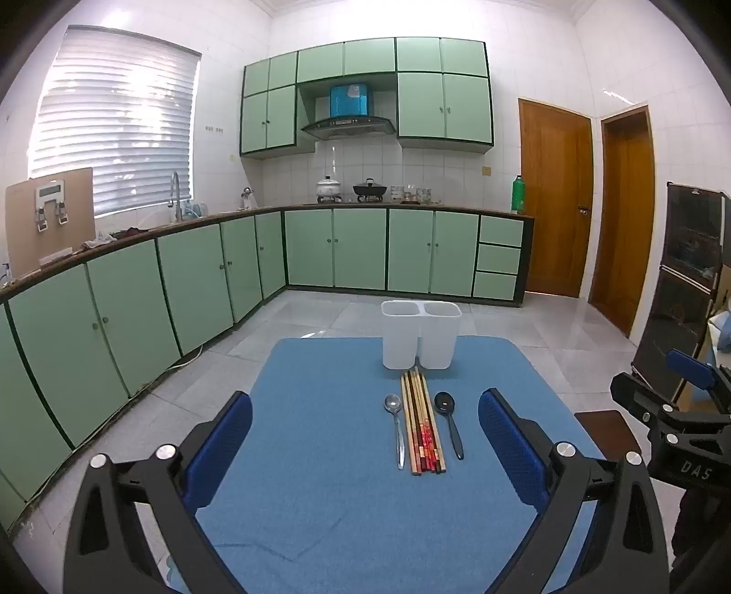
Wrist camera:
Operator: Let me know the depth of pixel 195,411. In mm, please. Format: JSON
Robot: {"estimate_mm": 1056}
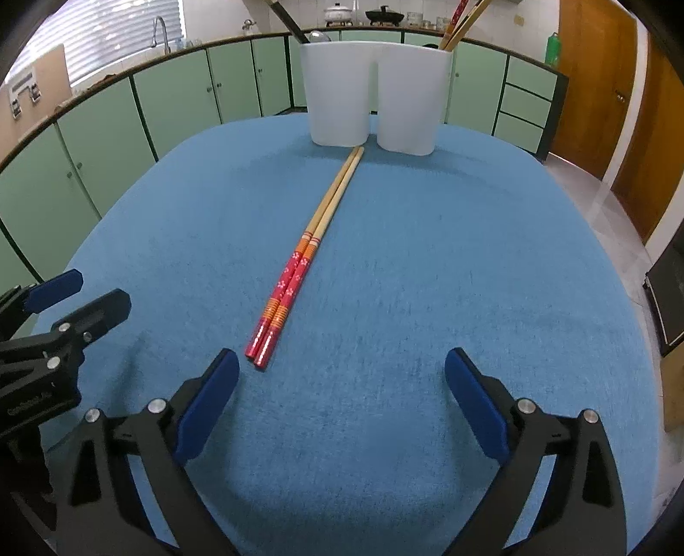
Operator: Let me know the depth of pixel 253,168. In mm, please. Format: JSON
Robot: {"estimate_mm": 248}
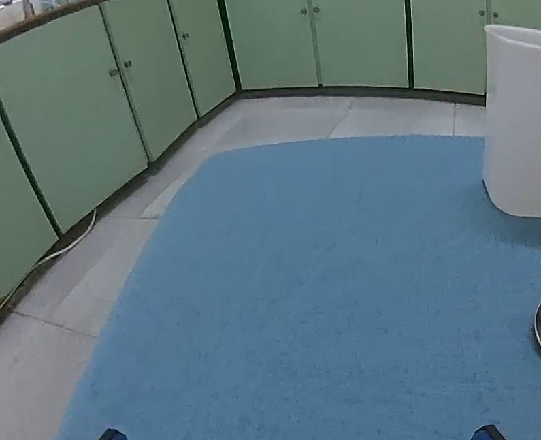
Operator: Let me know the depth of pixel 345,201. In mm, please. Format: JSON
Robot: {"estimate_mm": 299}
